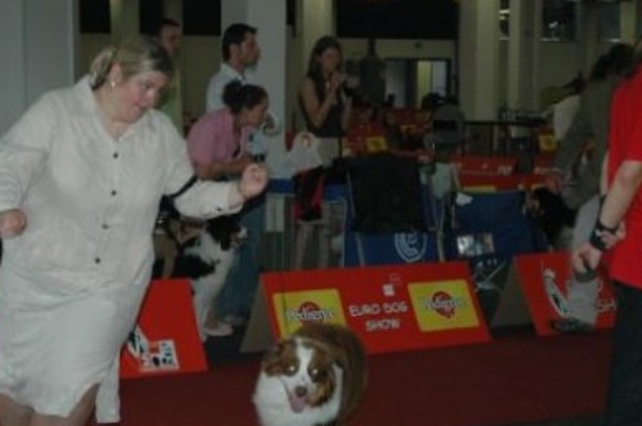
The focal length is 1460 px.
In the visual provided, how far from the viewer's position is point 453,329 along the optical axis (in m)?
8.67

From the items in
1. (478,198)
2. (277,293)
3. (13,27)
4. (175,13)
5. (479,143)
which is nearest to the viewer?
(277,293)

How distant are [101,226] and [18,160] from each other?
0.34 metres

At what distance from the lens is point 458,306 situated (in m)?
8.75

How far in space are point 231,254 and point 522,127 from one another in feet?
44.7

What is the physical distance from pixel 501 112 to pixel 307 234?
48.6 ft

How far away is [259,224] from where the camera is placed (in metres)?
9.03

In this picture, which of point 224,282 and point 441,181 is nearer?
point 224,282

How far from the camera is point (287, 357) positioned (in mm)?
5259

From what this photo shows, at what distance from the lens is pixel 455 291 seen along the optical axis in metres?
8.78

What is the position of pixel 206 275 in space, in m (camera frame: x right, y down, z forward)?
(-0.65, 0.36, 8.28)

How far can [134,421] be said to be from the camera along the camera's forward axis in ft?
21.4

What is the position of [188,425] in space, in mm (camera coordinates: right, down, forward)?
(-590, 946, 6474)

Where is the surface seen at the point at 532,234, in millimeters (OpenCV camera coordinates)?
(1511, 153, 10418)

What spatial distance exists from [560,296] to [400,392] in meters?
2.22

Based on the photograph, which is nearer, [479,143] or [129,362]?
[129,362]

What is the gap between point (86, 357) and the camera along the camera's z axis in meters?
4.68

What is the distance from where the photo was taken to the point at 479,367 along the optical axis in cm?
795

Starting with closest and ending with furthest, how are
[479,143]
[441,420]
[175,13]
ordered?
1. [441,420]
2. [479,143]
3. [175,13]

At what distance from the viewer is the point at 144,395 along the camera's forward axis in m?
7.08

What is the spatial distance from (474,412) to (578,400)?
2.01 ft

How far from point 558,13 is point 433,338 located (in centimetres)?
2943

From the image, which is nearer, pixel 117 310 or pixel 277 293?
pixel 117 310
